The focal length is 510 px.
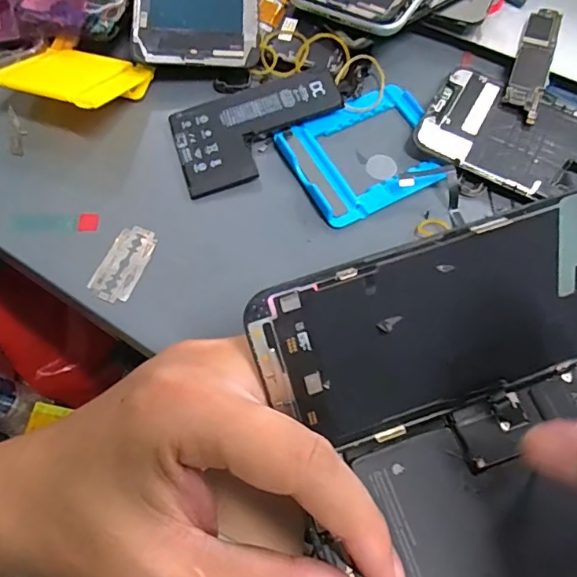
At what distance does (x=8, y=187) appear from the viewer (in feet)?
0.900

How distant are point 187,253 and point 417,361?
0.424ft

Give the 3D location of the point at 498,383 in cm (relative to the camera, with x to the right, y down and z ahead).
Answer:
(8.2, 3.7, 19.7)

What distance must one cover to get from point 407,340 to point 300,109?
0.537ft

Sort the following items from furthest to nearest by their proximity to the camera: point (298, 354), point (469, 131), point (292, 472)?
point (469, 131)
point (298, 354)
point (292, 472)

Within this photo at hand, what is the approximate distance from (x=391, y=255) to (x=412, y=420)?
7.0cm

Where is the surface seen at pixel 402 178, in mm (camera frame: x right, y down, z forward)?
(58, -56, 258)

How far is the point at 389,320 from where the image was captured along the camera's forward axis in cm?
17.3

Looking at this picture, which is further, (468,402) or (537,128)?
(537,128)

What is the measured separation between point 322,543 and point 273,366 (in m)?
0.068

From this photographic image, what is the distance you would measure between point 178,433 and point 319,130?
195mm

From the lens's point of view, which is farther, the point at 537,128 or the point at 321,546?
the point at 537,128

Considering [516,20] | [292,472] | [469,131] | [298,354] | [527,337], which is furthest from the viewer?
[516,20]

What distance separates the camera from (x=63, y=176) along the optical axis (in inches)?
10.96

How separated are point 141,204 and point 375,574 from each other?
0.203m

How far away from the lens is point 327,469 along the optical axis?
15.4 centimetres

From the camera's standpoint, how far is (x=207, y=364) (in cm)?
17.0

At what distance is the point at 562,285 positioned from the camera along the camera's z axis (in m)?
0.185

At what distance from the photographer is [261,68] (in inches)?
11.85

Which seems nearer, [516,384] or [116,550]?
[116,550]

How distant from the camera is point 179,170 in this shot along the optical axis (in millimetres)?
276

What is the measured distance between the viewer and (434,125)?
0.277 metres

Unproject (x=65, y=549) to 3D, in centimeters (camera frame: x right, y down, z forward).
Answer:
(-6.9, 8.1, 15.6)
